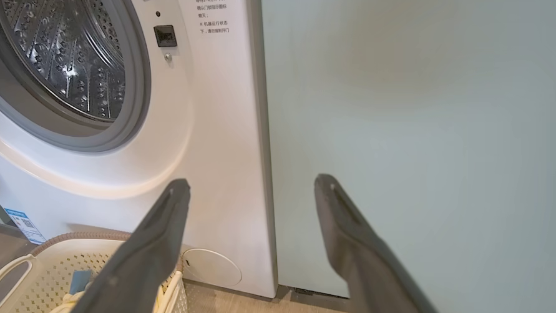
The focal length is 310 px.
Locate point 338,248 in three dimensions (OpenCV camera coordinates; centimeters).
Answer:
(1.6, 2.5, 8.4)

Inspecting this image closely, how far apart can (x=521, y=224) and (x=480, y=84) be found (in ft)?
0.592

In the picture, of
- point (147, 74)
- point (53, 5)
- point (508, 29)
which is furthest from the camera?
point (53, 5)

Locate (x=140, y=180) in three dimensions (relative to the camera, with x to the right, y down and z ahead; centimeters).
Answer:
(-21.1, 3.8, 45.4)

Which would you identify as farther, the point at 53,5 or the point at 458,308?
the point at 53,5

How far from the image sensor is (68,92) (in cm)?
52.2

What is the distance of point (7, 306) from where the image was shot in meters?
0.439

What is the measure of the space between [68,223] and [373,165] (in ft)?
1.867

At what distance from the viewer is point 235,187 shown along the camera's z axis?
395mm

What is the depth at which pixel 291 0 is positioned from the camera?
0.820 ft

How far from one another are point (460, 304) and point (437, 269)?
8.6cm

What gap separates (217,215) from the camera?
0.437 m

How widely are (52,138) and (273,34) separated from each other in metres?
0.398

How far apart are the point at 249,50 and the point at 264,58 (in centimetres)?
1.8

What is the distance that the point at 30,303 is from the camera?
1.558 feet

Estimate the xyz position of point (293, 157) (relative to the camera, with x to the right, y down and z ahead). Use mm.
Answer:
(17, 2, 348)

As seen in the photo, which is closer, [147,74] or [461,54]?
[461,54]

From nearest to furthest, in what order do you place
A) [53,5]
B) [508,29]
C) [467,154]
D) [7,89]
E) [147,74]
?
[508,29], [467,154], [147,74], [7,89], [53,5]

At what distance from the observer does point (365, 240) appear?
7.8 cm

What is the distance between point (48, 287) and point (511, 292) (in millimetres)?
717

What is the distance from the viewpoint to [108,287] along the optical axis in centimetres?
6.0

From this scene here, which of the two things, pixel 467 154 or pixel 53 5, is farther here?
pixel 53 5

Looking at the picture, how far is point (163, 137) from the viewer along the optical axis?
39.2 centimetres
